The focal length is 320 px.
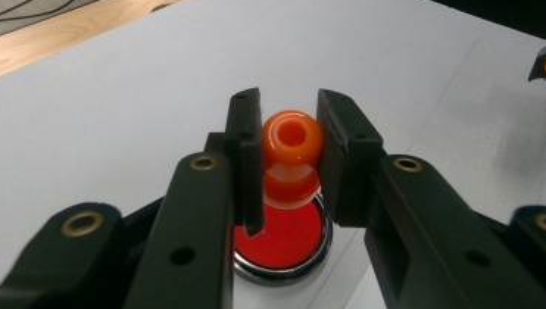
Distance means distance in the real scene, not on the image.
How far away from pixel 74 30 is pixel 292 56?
0.789ft

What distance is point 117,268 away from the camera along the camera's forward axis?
5.7cm

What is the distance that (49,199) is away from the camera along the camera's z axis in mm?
193

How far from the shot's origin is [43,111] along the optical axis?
23.6cm

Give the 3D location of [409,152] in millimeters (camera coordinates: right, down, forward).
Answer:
(106, -2, 249)

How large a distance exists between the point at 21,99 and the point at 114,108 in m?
0.07

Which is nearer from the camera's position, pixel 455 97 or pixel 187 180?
pixel 187 180

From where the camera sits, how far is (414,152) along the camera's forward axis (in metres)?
0.25

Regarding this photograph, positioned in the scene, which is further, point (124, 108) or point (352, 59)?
point (352, 59)

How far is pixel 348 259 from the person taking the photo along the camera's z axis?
190 millimetres

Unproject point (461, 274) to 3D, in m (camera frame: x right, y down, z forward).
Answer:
(0.027, 0.017, 0.046)

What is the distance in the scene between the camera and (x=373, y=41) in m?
0.35

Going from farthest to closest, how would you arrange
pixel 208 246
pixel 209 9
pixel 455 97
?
pixel 209 9 > pixel 455 97 > pixel 208 246

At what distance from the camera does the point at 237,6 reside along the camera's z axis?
36.7 centimetres

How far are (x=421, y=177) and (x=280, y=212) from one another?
130 mm

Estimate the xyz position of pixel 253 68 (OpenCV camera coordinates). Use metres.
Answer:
(-0.018, -0.080, 0.296)

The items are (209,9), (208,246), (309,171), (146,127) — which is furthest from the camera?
(209,9)

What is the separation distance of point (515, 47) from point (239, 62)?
322mm

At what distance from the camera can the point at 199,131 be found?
9.49 inches

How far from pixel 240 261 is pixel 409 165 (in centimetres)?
12.1

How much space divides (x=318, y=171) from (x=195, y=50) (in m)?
0.25

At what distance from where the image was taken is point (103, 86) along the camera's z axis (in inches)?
10.26

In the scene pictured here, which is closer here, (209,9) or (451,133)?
(451,133)
